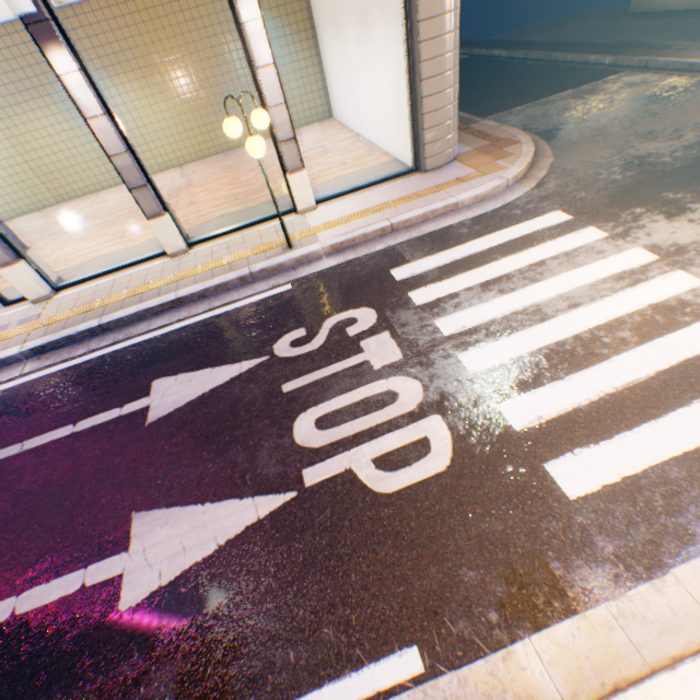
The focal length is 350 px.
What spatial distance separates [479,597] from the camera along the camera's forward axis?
2.63 meters

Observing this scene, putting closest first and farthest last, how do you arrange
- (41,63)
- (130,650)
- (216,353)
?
(130,650), (216,353), (41,63)

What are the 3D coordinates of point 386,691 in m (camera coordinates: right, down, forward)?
(0.25, 2.33, 2.38)

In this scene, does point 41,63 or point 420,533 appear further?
point 41,63

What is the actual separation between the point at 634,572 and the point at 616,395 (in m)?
1.64

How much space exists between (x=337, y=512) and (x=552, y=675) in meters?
1.85

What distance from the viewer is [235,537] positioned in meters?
3.31

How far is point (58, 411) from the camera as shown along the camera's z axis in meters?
5.06

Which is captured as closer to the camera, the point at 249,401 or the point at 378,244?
the point at 249,401

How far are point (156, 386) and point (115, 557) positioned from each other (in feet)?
7.36

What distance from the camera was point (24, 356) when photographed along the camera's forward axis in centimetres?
609

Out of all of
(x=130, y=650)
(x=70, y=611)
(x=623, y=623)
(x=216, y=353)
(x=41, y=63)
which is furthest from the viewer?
(x=41, y=63)

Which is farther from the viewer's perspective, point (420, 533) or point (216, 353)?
point (216, 353)

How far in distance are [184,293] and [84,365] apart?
194 cm

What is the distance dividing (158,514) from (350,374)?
101 inches

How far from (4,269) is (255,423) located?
6.41 metres

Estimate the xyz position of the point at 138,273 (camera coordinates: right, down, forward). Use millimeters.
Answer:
(-4367, -1569, 7223)

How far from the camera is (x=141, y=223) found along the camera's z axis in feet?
30.7

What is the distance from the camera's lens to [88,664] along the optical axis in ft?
9.31

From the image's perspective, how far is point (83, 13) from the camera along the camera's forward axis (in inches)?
384

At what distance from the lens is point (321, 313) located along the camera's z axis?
543 centimetres

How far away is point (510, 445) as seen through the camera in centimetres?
339

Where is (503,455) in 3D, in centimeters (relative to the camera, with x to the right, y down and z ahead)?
(147, 101, 334)
